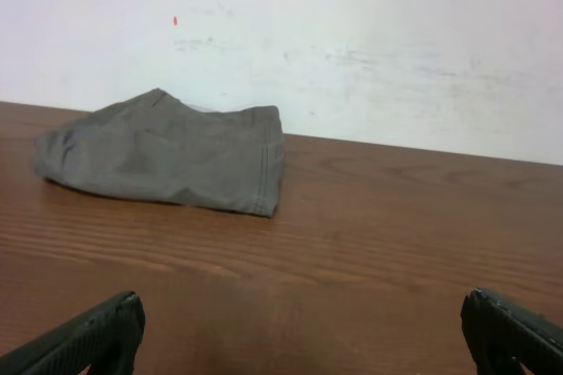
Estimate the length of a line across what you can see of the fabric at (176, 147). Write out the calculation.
True size ≈ 28.3 cm
Edge pixels: (48, 132), (283, 161)
Size in the image = sqrt((283 - 48)^2 + (161 - 132)^2) = 237 px
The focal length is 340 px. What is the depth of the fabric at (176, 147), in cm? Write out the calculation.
Distance = focal length * true size / size in the image = 340 * 28.3 / 237 = 40.6 cm
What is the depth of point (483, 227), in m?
0.437
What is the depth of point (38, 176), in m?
0.407
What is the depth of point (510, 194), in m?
0.528
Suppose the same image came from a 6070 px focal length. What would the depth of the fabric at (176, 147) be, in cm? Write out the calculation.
Distance = focal length * true size / size in the image = 6070 * 28.3 / 237 = 724.8 cm
